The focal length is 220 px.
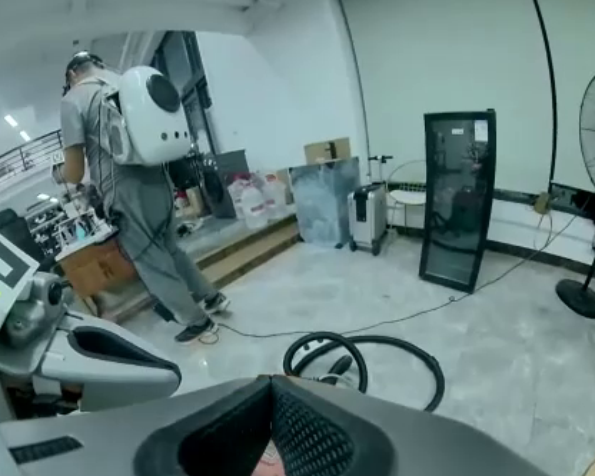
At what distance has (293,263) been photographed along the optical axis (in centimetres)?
199.4

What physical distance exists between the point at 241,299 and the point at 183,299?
50.5cm

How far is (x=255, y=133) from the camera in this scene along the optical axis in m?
3.05

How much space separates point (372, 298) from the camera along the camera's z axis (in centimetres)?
137.5

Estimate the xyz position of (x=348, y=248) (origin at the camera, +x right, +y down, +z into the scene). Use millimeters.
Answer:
(501, 93, 2119)

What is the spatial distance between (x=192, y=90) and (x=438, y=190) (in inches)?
200.22

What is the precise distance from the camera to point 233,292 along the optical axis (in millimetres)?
1681

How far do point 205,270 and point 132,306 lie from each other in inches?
29.59

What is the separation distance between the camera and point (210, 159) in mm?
2715

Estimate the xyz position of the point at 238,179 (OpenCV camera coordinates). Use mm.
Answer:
(-753, -774, 2717)

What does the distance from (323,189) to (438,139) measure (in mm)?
1076

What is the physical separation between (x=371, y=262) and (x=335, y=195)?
67.2 cm

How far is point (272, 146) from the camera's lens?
2940 millimetres

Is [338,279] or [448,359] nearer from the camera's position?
[448,359]

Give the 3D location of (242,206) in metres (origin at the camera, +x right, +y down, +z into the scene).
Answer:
(-0.666, -0.395, 2.589)

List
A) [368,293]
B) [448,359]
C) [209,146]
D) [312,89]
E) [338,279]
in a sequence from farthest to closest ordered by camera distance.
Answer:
[209,146] → [312,89] → [338,279] → [368,293] → [448,359]

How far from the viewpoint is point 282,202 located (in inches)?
111.44

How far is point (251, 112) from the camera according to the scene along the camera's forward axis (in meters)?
2.93

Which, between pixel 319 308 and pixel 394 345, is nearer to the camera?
pixel 394 345

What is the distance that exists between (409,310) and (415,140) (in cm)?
168.2

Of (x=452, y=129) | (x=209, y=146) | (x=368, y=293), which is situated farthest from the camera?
(x=209, y=146)

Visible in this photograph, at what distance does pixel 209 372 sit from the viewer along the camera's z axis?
0.96 metres
